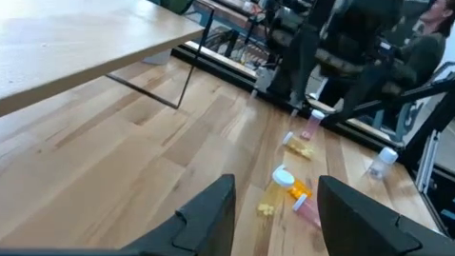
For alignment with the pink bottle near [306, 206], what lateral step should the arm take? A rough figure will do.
0.06 meters to the right.
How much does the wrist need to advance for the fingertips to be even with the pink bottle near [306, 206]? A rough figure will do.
Roughly 0.28 meters.
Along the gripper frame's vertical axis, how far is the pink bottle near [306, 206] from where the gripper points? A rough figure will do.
0.19 meters down.
